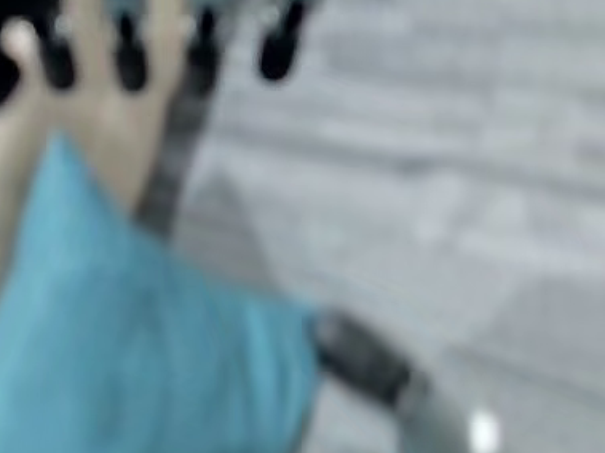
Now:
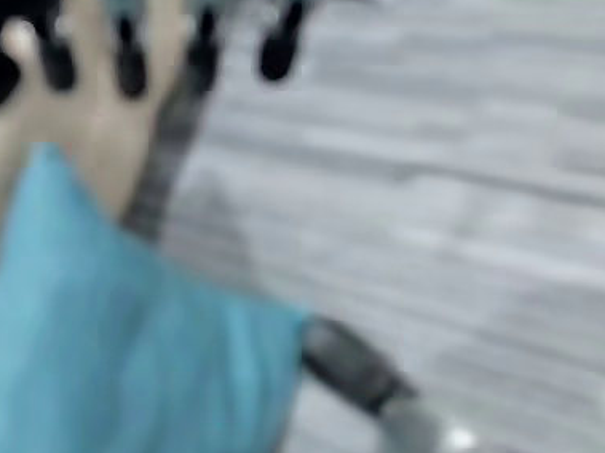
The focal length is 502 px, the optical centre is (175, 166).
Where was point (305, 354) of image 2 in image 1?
[322, 352]
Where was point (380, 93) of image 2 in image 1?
[389, 85]
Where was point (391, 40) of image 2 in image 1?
[400, 31]
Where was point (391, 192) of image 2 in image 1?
[401, 186]
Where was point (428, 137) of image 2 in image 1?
[438, 131]
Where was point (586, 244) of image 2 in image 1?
[595, 238]
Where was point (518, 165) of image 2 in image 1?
[527, 158]
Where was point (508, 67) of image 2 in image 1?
[517, 60]
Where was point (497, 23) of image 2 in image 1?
[506, 14]
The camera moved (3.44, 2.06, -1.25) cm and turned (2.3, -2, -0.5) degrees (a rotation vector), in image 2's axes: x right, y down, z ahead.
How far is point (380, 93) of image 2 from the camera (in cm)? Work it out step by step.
Match in image 1: (389, 85)
Lens distortion: small
Corrected for the turn = (389, 85) rotated by (-2.3, 2, 0.5) degrees = (409, 106)
Disparity in x = 409 − 380 = 29 px
Pixels from centre = 409 − 175 = 234 px
Depth = (focal length × move right − pixels from centre × move ahead) ÷ disparity = (502 × 3.44 − 234 × (-1.25)) ÷ 29 = (1726.88 − (-292.5)) ÷ 29 = 2019.38 ÷ 29 = 69.6 cm
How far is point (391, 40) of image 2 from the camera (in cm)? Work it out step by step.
Match in image 1: (400, 31)
Lens distortion: small
Corrected for the turn = (400, 31) rotated by (-2.3, 2, 0.5) degrees = (420, 52)
Disparity in x = 420 − 391 = 29 px
Pixels from centre = 420 − 175 = 245 px
Depth = (focal length × move right − pixels from centre × move ahead) ÷ disparity = (502 × 3.44 − 245 × (-1.25)) ÷ 29 = (1726.88 − (-306.25)) ÷ 29 = 2033.13 ÷ 29 = 70.1 cm
